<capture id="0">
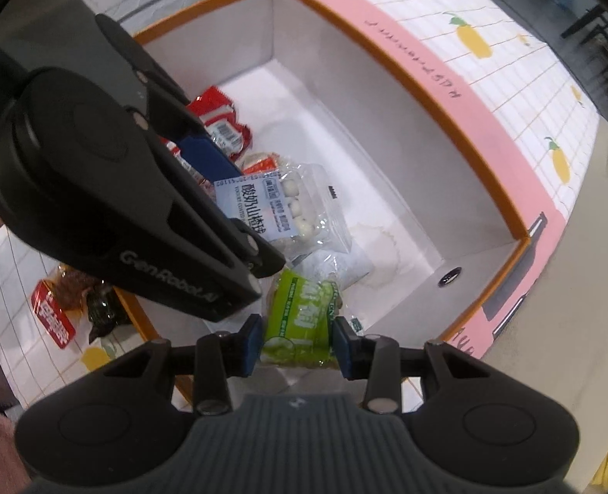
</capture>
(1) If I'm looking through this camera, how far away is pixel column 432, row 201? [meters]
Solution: roughly 0.217 meters
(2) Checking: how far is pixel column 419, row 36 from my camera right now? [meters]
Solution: roughly 0.316 meters
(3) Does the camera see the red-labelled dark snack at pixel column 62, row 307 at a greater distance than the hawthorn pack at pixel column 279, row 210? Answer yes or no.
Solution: yes
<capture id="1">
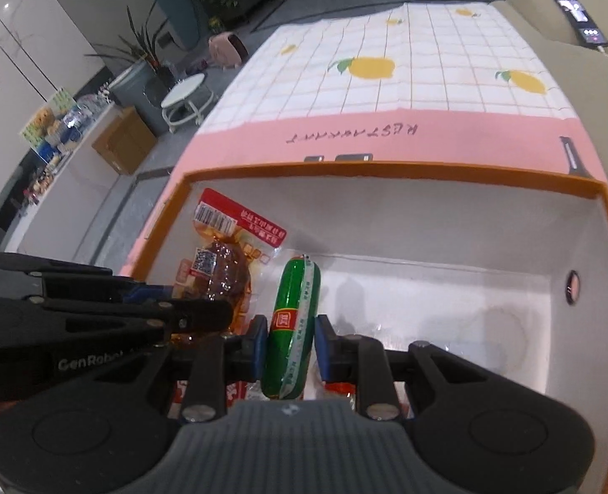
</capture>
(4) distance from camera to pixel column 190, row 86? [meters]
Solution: roughly 1.298 meters
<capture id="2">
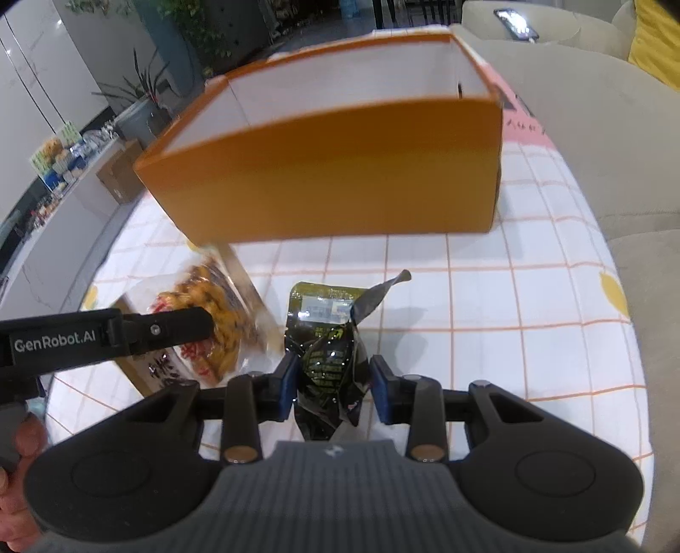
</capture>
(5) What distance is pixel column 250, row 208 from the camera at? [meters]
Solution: roughly 0.253 meters
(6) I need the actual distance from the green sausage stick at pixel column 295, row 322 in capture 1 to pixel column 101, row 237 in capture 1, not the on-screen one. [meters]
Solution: roughly 1.435 meters
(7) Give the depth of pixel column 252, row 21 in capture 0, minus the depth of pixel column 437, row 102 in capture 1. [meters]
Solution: -0.131 meters
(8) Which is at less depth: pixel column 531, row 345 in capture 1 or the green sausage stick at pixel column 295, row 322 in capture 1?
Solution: the green sausage stick at pixel column 295, row 322 in capture 1
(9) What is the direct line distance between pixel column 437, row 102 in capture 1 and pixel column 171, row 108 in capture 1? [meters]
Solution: roughly 1.374 meters
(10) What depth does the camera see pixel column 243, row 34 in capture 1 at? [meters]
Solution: roughly 2.115 meters
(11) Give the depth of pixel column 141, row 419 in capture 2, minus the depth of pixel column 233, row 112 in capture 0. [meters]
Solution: -0.187 meters
